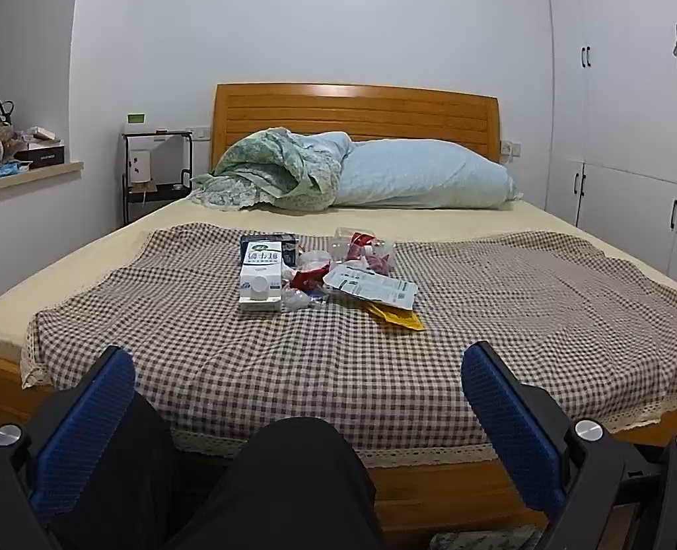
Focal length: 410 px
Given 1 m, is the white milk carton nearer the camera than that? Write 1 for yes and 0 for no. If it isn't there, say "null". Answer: 1
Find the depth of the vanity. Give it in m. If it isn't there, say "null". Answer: null
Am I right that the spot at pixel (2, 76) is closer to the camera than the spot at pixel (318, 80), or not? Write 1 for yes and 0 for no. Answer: 1
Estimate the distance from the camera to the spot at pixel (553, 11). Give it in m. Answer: 2.07 m
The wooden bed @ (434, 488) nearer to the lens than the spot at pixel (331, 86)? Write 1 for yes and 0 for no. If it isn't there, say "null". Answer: 1
